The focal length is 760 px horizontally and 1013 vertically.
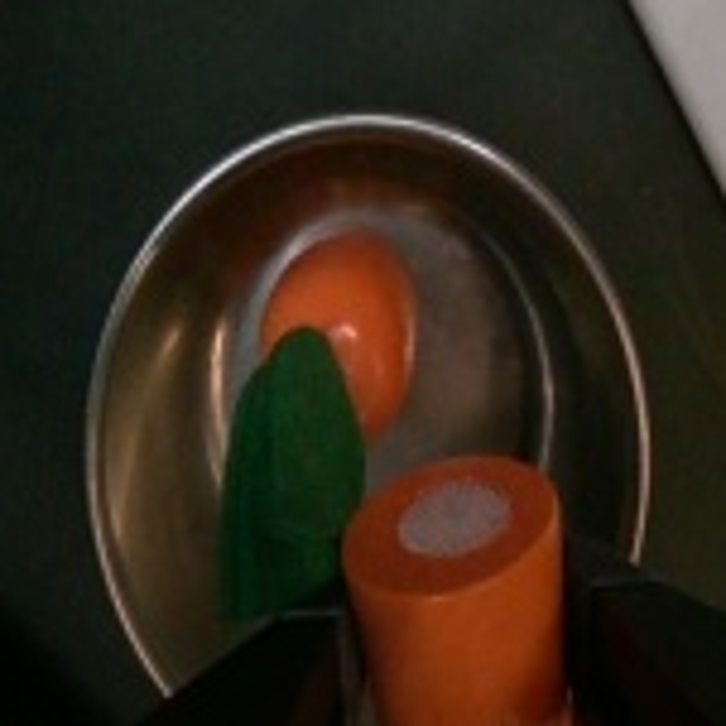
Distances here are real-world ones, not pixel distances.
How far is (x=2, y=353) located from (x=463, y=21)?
142 millimetres

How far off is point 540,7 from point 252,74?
0.08 metres

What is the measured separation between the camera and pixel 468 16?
200mm

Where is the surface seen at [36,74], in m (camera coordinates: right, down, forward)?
(-0.082, -0.054, 0.204)

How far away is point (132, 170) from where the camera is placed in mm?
208

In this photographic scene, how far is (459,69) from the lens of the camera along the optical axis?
202 mm

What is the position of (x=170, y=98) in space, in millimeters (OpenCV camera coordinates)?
(-49, -50, 204)

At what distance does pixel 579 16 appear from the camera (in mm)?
199

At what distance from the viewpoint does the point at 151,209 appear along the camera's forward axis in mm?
209

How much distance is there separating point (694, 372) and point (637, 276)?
0.03m

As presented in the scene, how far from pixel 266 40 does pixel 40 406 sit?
9.8cm

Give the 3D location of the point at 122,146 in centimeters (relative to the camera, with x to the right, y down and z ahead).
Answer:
(-6.1, -4.1, 20.7)

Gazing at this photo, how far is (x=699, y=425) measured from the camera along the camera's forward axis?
223mm

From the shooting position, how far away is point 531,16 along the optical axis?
0.655ft

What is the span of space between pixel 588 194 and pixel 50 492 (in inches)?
6.54

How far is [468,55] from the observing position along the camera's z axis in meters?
0.20

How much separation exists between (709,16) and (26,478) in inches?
8.48

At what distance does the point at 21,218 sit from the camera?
21.1 centimetres
